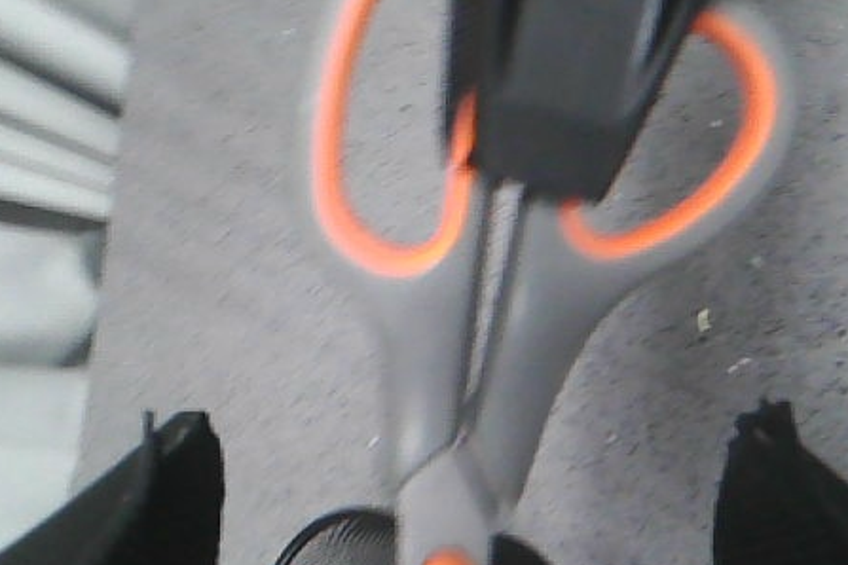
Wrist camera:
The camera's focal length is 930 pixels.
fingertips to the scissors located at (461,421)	4 cm
